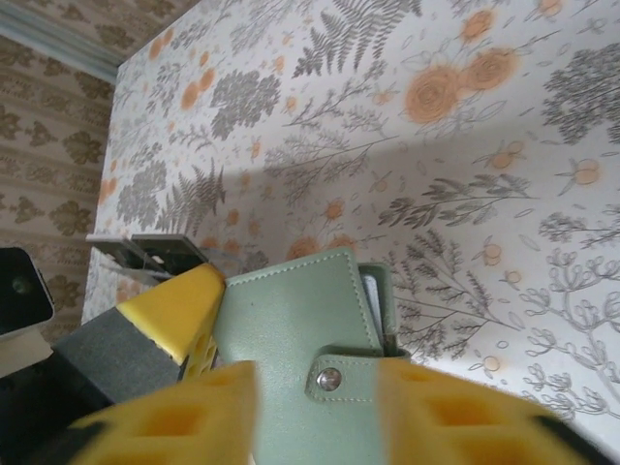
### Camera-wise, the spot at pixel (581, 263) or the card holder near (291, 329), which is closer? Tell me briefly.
The card holder near (291, 329) is closer.

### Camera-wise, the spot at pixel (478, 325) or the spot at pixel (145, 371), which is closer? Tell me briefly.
The spot at pixel (145, 371) is closer.

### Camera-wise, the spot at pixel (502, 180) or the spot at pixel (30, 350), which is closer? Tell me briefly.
The spot at pixel (30, 350) is closer.

